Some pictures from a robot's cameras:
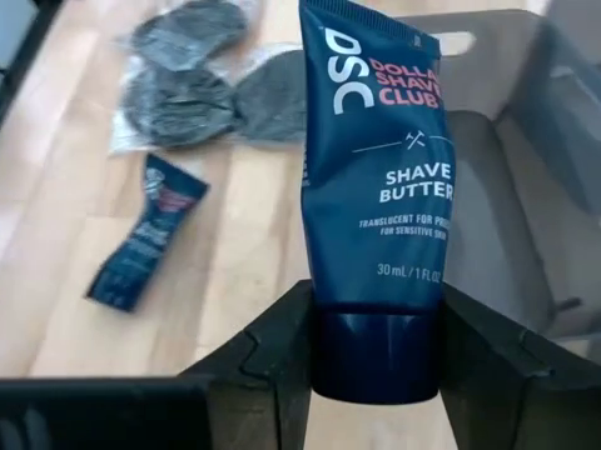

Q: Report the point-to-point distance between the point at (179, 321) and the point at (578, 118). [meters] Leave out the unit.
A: 0.268
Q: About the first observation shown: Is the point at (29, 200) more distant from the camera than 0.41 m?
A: Nope.
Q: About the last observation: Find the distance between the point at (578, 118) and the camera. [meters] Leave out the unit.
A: 0.229
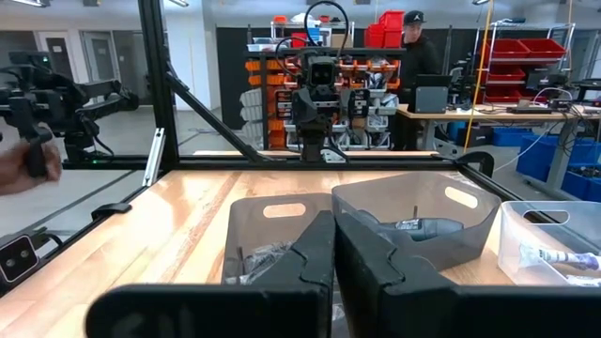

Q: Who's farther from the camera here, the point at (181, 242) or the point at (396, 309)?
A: point at (181, 242)
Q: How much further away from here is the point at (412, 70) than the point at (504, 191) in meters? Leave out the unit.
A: 1.685
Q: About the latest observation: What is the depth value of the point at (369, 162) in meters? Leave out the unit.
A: 0.776
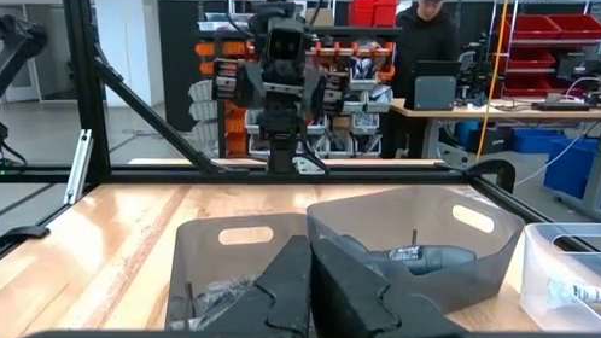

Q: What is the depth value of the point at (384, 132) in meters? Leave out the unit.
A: 2.499
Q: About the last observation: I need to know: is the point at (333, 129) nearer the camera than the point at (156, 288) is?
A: Nope.
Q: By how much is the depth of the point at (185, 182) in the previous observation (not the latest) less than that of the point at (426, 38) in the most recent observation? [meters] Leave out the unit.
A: 1.618
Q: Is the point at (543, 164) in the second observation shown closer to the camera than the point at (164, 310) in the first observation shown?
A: Nope.
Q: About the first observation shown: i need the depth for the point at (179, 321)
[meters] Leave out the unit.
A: 0.250
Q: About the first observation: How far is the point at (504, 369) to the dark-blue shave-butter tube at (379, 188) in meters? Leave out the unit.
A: 0.043
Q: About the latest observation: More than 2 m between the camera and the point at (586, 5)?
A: Yep.
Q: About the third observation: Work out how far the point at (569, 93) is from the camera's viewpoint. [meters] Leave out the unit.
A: 2.771
